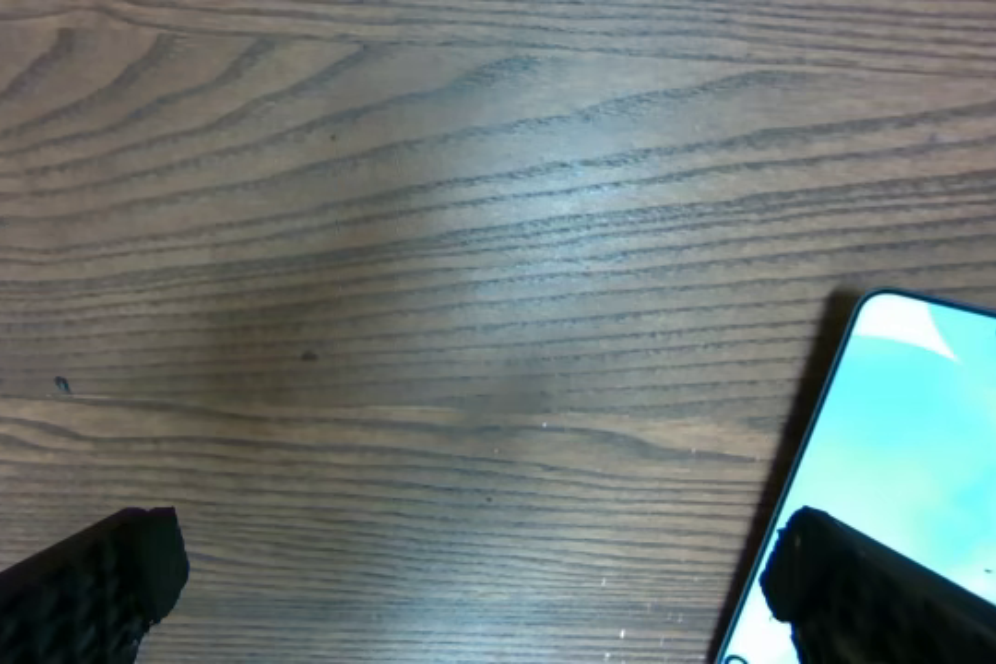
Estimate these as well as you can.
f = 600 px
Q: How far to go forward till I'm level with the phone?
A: Around 10 cm
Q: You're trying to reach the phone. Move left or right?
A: Right
